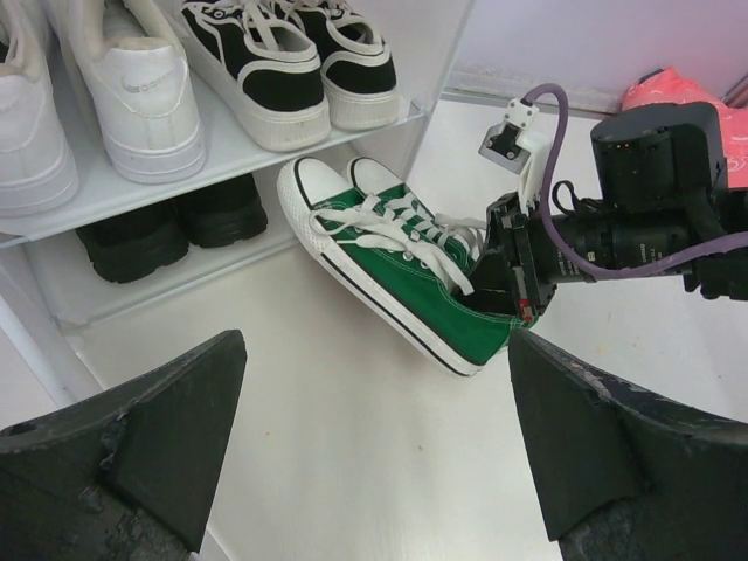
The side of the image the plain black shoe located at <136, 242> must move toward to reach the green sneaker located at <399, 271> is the right.
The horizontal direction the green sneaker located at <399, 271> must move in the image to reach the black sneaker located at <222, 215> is left.
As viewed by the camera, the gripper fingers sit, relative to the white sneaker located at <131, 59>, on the right.
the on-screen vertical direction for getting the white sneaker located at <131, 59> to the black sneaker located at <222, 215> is down
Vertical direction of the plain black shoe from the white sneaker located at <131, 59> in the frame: down
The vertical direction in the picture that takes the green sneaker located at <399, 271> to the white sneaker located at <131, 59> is up.
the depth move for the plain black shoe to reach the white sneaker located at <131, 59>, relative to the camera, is closer
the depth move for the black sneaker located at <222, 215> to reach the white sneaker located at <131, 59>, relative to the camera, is closer
